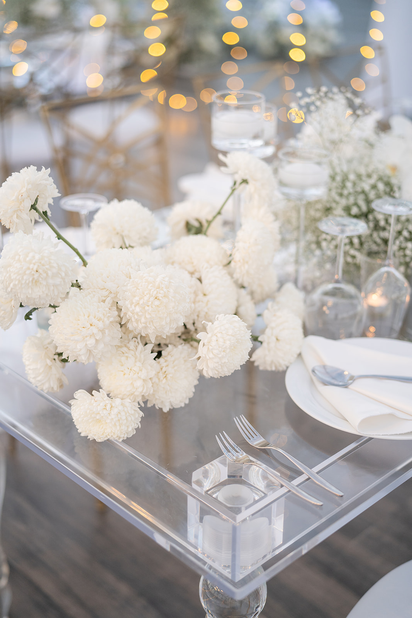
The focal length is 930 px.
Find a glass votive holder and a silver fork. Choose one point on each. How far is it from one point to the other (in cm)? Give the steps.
Glass votive holder: at (238, 120), depth ~ 151.4 cm
Silver fork: at (264, 443), depth ~ 122.5 cm
Difference in the image plane ~ 48.7 cm
Depth difference = 151.4 - 122.5 = 28.9 cm
Distance = sqrt(difference in the image plane**2 + depth difference**2) = sqrt(48.7**2 + 28.9**2) = 56.6 cm
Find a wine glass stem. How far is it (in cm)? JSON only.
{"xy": [300, 245], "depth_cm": 154.7}
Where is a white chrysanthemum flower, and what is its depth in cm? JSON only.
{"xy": [155, 301], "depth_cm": 111.8}
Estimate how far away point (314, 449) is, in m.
1.221
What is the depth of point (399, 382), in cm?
129.8
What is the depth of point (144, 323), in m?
1.128
